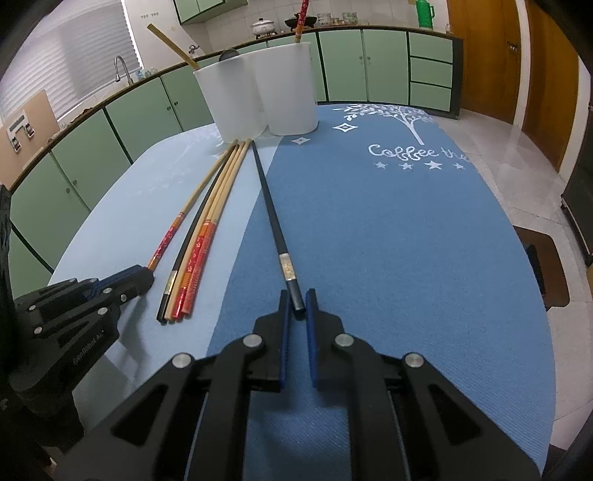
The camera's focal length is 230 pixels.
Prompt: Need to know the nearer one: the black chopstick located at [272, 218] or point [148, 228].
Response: black chopstick located at [272, 218]

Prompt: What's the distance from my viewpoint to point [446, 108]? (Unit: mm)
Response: 1375

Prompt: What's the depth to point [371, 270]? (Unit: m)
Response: 0.13

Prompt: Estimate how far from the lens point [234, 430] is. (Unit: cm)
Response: 4

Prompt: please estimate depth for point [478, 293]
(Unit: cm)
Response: 10

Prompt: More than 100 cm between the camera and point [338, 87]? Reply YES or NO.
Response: YES

